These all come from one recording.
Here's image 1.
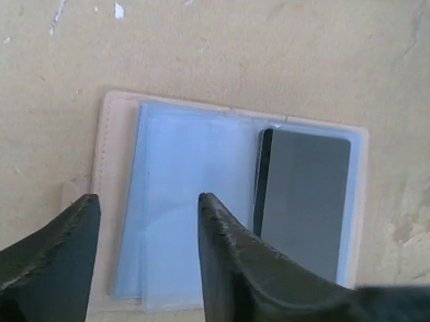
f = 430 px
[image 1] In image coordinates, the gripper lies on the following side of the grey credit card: left.
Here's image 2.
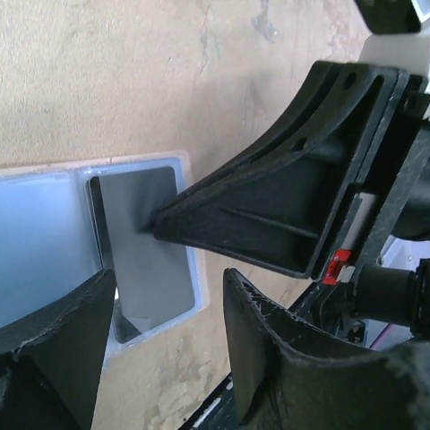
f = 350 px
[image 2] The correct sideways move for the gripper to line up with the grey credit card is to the left.
